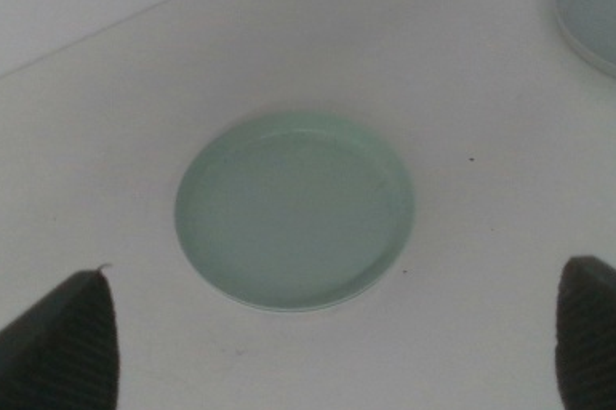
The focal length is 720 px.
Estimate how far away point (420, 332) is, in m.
0.510
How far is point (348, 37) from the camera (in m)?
0.695
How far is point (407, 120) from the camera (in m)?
0.629
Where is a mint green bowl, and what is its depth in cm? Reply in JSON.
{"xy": [296, 209], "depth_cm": 57.0}
